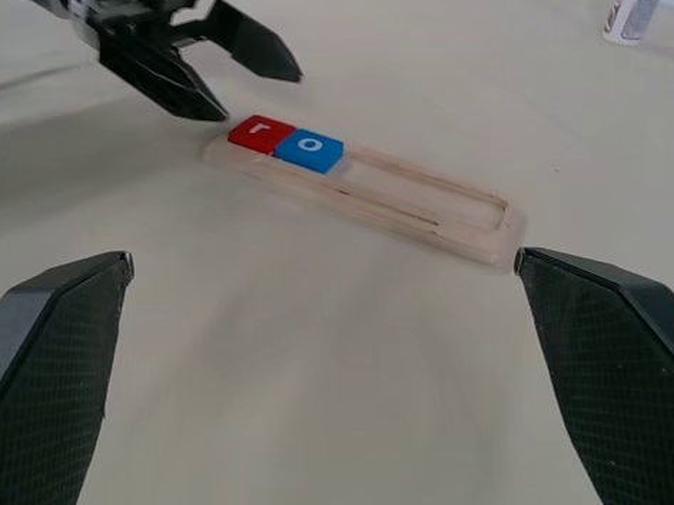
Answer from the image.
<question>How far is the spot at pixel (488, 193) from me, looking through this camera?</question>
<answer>31.9 cm</answer>
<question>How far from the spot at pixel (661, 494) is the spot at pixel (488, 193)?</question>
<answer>26.2 cm</answer>
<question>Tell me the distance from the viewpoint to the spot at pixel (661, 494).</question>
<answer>6.9 cm</answer>
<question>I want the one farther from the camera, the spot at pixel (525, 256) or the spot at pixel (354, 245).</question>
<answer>The spot at pixel (354, 245)</answer>
